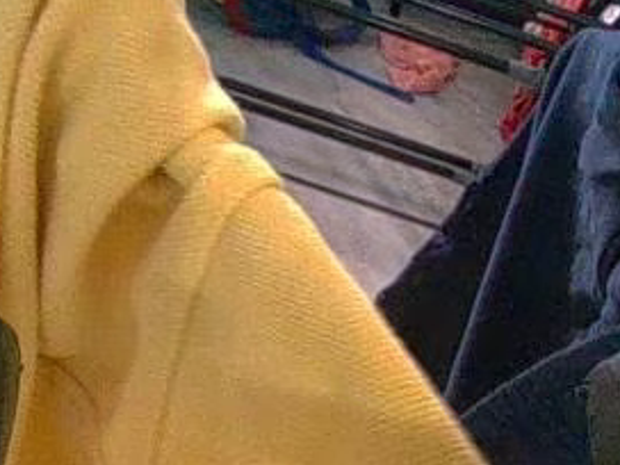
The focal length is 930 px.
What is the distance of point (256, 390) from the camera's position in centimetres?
12.6

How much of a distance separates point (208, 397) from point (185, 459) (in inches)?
0.49

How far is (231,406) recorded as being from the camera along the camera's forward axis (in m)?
0.129

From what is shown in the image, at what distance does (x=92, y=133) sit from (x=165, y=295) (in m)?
0.024

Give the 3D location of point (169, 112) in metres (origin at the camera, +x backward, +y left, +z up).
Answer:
(-0.130, 0.020, 0.017)

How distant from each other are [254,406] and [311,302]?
0.017 m

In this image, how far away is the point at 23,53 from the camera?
0.440 ft

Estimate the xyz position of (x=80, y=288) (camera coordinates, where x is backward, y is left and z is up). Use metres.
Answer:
(-0.133, 0.034, -0.008)

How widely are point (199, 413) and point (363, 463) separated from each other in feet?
0.089

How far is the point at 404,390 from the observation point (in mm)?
128

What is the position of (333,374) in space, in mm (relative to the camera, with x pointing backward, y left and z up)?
(-119, -3, -18)

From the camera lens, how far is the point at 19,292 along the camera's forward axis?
0.444ft

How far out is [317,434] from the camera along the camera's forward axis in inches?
4.78

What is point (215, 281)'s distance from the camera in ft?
0.407

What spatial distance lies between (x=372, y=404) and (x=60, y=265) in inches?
2.00

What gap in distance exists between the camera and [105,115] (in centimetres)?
12.7

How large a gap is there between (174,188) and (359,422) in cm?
4.1

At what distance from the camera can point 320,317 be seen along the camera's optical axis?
4.76 inches
